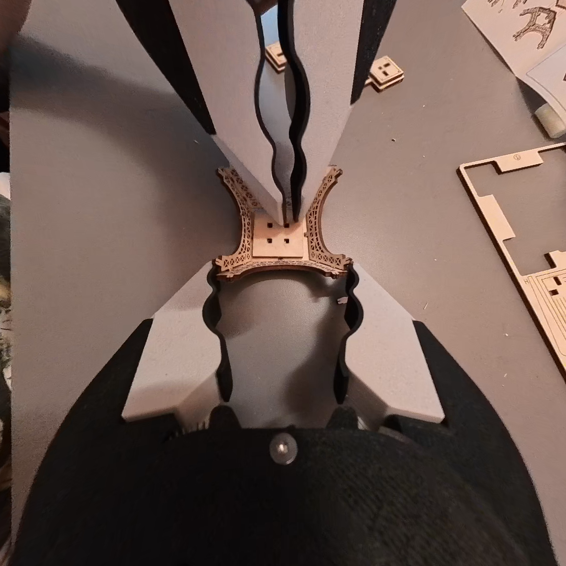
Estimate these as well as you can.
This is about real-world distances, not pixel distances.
Q1. What's the straight distance from the spot at <490, 506> over to the spot at <480, 332>? Tell me briefly.
A1. Somewhere around 12.8 cm.

Q2. What distance separates the spot at <490, 506> from the camera? Answer in a sentence.
A2. The camera is 4.5 cm from the spot at <490, 506>.

Q3. Is the spot at <281, 371> nearer than 9.8 cm to the camera or not?
A3. Nope

Q4. What distance separates the spot at <480, 332> from the camera? Tell me briefly.
A4. Close to 14.4 cm.

Q5. Camera-to-spot at <151, 16> range? Tell me briefly.
A5. 7.1 cm from the camera.

